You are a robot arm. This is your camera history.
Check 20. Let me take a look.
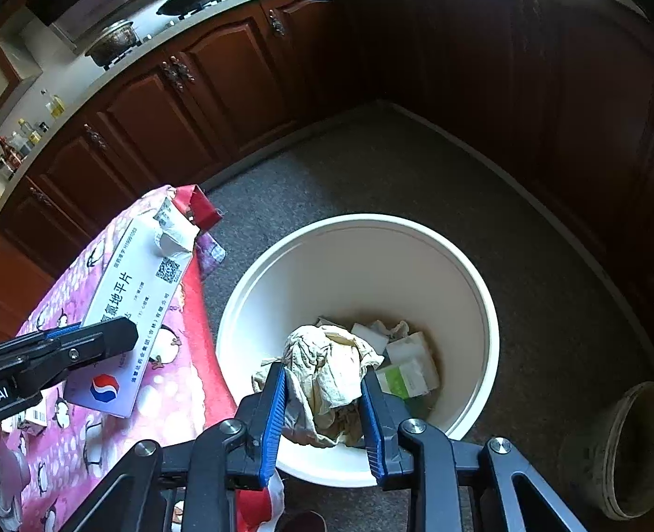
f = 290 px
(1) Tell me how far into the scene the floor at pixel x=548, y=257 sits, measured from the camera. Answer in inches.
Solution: ~26.2 inches
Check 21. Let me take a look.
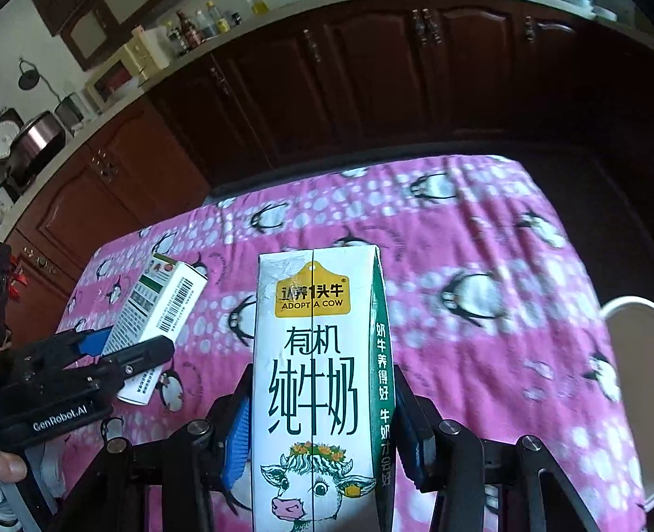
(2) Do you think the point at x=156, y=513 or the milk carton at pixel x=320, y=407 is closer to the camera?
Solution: The milk carton at pixel x=320, y=407
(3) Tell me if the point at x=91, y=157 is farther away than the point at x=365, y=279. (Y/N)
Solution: Y
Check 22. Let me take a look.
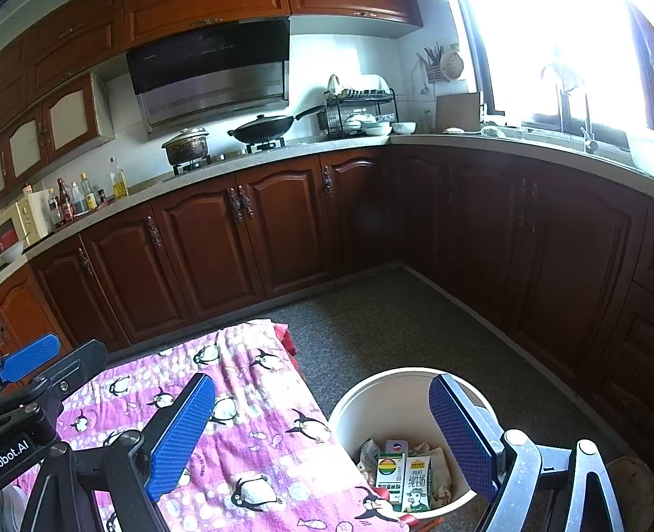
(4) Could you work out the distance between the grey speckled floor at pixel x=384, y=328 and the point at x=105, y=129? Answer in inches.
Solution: ~74.2 inches
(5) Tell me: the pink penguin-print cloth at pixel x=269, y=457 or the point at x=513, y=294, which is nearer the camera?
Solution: The pink penguin-print cloth at pixel x=269, y=457
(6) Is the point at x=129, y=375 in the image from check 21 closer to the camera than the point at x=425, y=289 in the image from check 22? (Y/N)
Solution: Y
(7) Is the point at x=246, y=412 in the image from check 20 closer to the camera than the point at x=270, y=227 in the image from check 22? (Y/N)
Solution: Y
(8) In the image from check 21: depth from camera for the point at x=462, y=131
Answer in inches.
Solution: ~41.5 inches
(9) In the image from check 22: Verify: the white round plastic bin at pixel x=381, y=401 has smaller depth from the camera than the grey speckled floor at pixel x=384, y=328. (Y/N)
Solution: Y
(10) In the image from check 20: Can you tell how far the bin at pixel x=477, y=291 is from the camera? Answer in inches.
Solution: ~9.3 inches
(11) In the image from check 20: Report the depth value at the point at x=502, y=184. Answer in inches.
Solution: ~33.6 inches
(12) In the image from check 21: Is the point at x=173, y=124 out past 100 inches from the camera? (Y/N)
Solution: N
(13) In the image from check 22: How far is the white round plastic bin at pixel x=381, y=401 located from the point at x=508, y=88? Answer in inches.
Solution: ~68.9 inches
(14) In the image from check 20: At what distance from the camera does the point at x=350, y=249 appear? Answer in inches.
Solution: ~13.4 inches
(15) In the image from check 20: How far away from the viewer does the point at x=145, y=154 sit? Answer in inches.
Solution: ~39.0 inches
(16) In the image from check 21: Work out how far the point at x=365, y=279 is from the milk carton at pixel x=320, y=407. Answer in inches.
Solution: ~1.9 inches
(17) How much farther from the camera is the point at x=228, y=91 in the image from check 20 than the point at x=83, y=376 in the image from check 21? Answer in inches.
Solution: 34.6 inches
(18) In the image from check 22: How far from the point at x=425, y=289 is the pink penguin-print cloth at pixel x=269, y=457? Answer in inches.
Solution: ~53.8 inches
